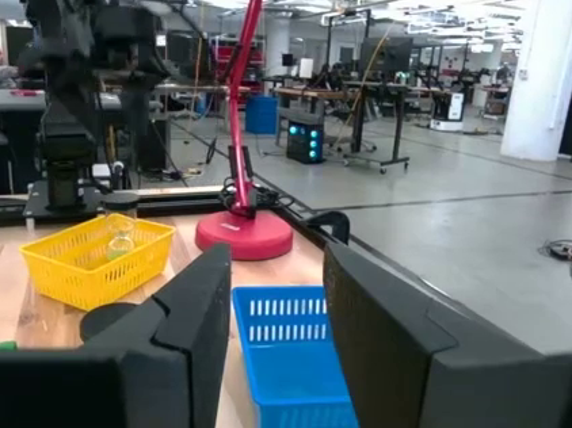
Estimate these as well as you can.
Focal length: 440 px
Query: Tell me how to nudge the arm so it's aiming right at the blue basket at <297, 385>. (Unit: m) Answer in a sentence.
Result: You point straight at the blue basket at <297, 385> after moving 0.040 m right and 0.229 m down.
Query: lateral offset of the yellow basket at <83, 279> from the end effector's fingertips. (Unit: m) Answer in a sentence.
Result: Laterally, the yellow basket at <83, 279> lies away from the gripper tips by 0.166 m left.
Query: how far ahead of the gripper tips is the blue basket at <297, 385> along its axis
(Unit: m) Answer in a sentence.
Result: For the fingertips to be even with the blue basket at <297, 385>, the arm must advance 0.191 m.
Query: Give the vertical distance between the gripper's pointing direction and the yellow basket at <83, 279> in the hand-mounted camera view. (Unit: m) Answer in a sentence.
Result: The up/down move of the end effector in its own frame that lines it up with the yellow basket at <83, 279> is 0.187 m down.
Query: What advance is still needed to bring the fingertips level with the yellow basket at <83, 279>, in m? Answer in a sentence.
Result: The yellow basket at <83, 279> lies ahead of the gripper tips, along the gripper axis, by 0.287 m.
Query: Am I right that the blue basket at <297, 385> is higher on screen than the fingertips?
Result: No.
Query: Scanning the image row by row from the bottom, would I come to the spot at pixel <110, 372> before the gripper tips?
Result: Yes.
